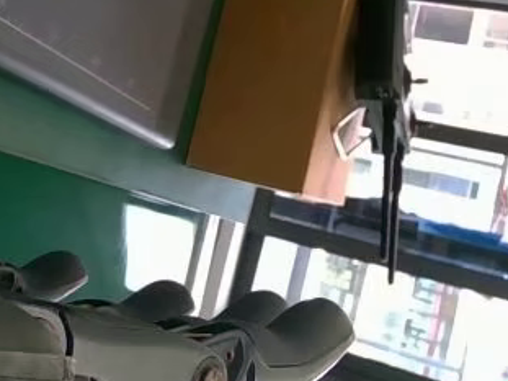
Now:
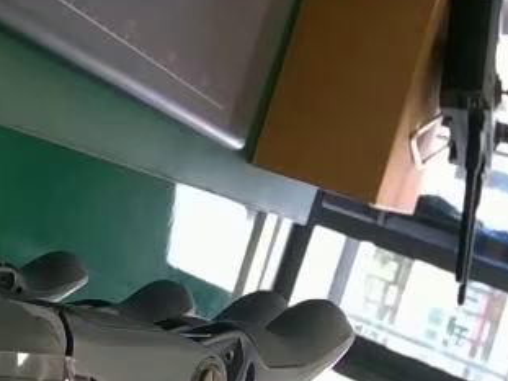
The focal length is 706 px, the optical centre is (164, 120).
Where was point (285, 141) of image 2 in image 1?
[214, 140]
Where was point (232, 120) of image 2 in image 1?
[160, 120]
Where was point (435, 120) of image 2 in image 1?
[353, 112]
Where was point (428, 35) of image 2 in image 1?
[341, 33]
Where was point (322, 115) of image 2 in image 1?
[249, 114]
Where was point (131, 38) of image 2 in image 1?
[56, 44]
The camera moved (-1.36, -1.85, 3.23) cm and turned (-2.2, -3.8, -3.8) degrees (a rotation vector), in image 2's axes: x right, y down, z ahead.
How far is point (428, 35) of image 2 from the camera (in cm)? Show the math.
Same point in image 1: (341, 33)
Lens distortion: small
Corrected for the turn = (341, 33) rotated by (2.2, 3.8, 3.8) degrees = (399, 17)
Disparity in x = 399 − 428 = -29 px
Pixels from centre = 399 − 164 = 235 px
Depth = (focal length × move right − pixels from centre × move ahead) / disparity = (706 × (-1.36) − 235 × 3.23) / (-29) = (-960.16 − 759.05) / (-29) = -1719.21 / (-29) = 59.3 cm
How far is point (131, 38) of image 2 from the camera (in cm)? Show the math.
Same point in image 1: (56, 44)
Lens distortion: small
Corrected for the turn = (56, 44) rotated by (2.2, 3.8, 3.8) degrees = (109, 12)
Disparity in y = 12 − 38 = -26 px
Pixels from centre = 12 − 120 = -108 px
Depth = (focal length × move down − pixels from centre × move ahead) / disparity = (706 × (-1.85) − (-108) × 3.23) / (-26) = (-1306.1 − (-348.84)) / (-26) = -957.26 / (-26) = 36.8 cm
